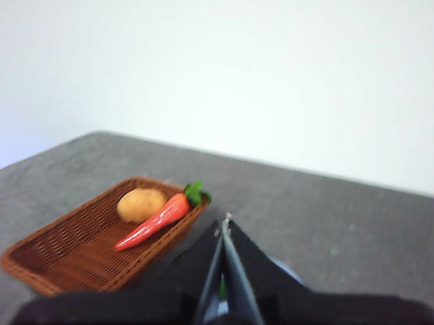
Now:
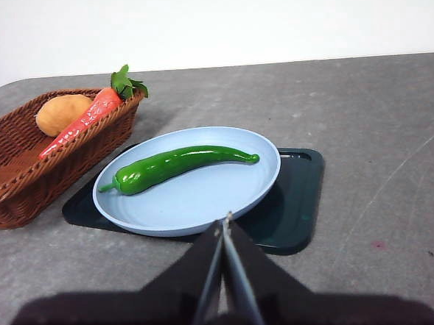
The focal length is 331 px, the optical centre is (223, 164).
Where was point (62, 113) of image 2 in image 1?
[140, 208]
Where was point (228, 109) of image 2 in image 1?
[274, 225]
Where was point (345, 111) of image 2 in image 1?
[378, 259]
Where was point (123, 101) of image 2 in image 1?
[191, 209]
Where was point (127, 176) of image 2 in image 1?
hidden
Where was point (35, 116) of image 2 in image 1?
[116, 202]
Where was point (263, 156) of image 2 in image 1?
hidden
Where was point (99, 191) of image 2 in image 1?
hidden
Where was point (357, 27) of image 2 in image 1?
[403, 165]
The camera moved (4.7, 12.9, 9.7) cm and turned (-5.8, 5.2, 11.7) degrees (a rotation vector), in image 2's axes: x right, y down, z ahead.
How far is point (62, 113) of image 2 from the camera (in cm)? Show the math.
In image 1: (140, 208)
Lens distortion: small
With the camera's turn undone = (140, 208) rotated by (5.8, -5.2, -11.7) degrees = (116, 194)
Parallax in y = 194 - 113 = 81 px
Pixels from centre = 194 - 164 = 30 px
Depth = (focal length * move down - pixels from centre * move ahead) / parallax = (331 * 12.9 - 30 * 9.7) / 81 = (4269.9 - 291) / 81 = 3978.9 / 81 = 49.1 cm
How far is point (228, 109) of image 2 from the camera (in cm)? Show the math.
In image 1: (274, 225)
Lens distortion: small
With the camera's turn undone = (274, 225) rotated by (5.8, -5.2, -11.7) degrees = (251, 182)
Parallax in y = 182 - 109 = 73 px
Pixels from centre = 182 - 164 = 18 px
Depth = (focal length * move down - pixels from centre * move ahead) / parallax = (331 * 12.9 - 18 * 9.7) / 73 = (4269.9 - 174.6) / 73 = 4095.3 / 73 = 56.1 cm
